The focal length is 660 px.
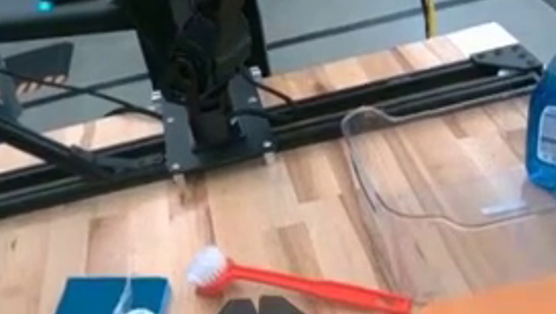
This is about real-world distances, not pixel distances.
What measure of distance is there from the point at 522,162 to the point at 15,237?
55.4 centimetres

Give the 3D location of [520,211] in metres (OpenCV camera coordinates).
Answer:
(0.223, 0.052, 0.646)

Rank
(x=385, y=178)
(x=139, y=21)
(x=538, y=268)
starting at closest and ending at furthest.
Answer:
(x=538, y=268)
(x=385, y=178)
(x=139, y=21)

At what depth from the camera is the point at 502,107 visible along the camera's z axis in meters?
0.793

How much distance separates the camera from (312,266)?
0.623m

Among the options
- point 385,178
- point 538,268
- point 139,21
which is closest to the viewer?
point 538,268

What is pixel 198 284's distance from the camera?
0.595 m

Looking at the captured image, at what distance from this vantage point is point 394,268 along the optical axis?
607 mm

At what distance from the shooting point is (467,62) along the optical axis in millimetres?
852

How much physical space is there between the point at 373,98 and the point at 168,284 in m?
0.359

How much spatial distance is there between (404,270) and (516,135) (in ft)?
0.767

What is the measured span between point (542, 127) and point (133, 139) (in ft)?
1.566

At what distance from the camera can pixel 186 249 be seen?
0.667 metres

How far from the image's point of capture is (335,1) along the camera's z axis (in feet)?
10.572

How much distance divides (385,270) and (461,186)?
0.139 metres

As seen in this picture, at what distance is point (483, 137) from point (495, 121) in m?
0.034

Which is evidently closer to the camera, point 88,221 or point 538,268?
point 538,268

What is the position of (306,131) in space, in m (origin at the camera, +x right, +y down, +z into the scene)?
(0.030, -0.028, 0.790)

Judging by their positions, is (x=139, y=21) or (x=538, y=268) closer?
(x=538, y=268)

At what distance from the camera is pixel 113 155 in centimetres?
80.5

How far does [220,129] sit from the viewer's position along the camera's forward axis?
30.20 inches

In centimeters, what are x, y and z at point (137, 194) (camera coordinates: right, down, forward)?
(-16.5, 4.4, 75.7)

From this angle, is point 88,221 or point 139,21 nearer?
point 88,221
